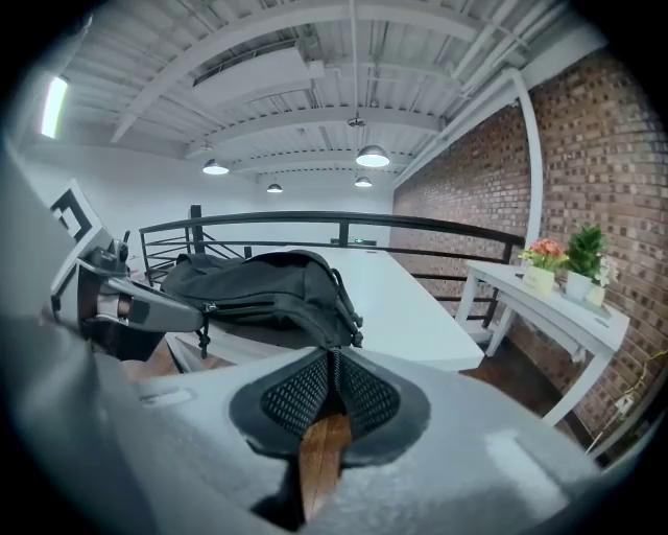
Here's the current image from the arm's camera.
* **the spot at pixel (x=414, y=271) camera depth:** 11 ft.
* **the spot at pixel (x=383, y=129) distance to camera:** 9 ft.
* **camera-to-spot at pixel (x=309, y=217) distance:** 3 ft.
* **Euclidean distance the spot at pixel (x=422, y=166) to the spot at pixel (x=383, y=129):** 4 ft.
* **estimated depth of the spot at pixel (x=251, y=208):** 19 ft.
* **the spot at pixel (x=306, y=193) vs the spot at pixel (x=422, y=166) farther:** The spot at pixel (x=306, y=193).
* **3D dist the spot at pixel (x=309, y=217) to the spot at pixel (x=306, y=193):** 19 ft.
